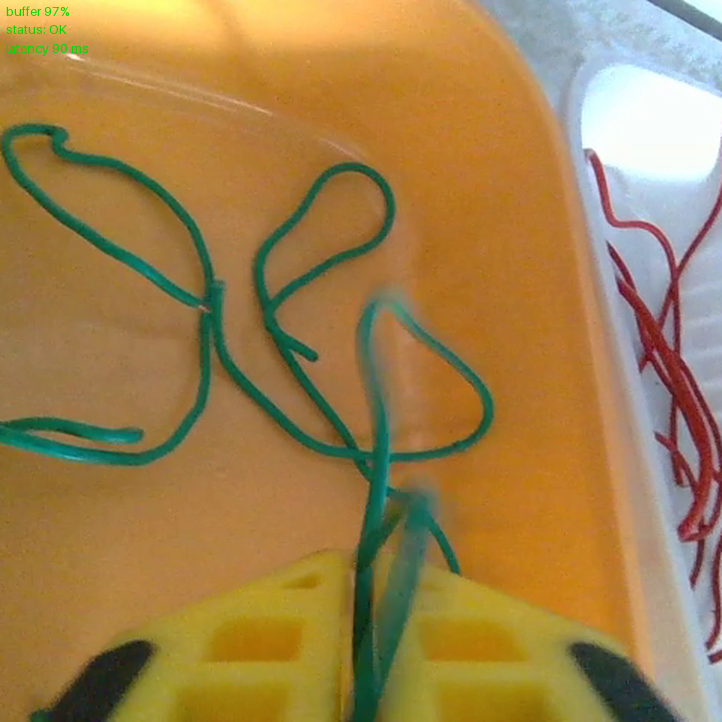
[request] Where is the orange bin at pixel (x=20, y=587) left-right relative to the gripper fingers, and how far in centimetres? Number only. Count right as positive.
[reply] -7.4
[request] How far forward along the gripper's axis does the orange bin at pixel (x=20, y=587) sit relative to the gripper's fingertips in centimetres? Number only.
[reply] 2.4
